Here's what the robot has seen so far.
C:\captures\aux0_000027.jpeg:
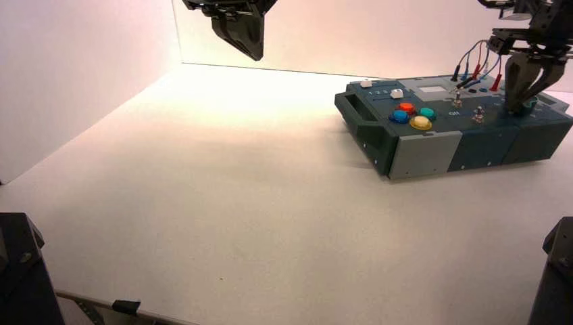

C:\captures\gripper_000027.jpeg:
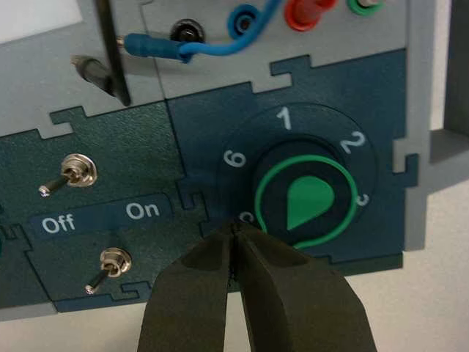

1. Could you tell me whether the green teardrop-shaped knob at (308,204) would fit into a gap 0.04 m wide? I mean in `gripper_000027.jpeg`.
yep
